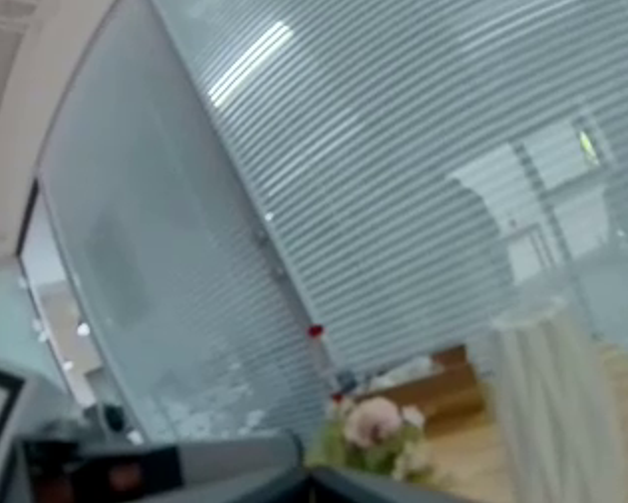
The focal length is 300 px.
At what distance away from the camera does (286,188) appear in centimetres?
67.3

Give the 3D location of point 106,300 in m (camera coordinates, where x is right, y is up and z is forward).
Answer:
(-0.829, -0.160, 1.050)

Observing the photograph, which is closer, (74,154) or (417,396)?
(417,396)

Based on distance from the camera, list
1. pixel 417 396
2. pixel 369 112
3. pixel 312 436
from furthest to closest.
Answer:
pixel 312 436 > pixel 369 112 > pixel 417 396

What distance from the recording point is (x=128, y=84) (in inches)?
35.41

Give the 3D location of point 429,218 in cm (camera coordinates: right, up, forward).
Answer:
(21.2, 6.6, 54.8)

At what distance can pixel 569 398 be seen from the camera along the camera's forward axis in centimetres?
10.8

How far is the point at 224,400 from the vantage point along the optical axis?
2.619 ft

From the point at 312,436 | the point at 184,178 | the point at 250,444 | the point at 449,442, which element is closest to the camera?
the point at 250,444

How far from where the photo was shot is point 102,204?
3.289 ft

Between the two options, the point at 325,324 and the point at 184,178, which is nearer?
the point at 325,324

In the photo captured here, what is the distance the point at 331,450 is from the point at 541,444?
33.0 cm

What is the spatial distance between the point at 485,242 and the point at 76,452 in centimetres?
59.5

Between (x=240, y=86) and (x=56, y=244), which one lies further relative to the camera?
(x=56, y=244)

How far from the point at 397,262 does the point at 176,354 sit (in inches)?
29.35

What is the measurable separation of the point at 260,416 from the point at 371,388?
0.417 meters

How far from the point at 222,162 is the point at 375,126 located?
0.375m

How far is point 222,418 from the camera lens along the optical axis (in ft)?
2.667

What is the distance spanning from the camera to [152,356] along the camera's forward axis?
944 mm

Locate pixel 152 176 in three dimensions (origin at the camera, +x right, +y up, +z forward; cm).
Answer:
(-47.9, 24.1, 85.9)

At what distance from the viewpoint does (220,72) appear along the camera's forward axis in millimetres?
734

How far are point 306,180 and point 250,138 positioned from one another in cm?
18.3

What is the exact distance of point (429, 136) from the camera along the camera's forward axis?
0.541 m
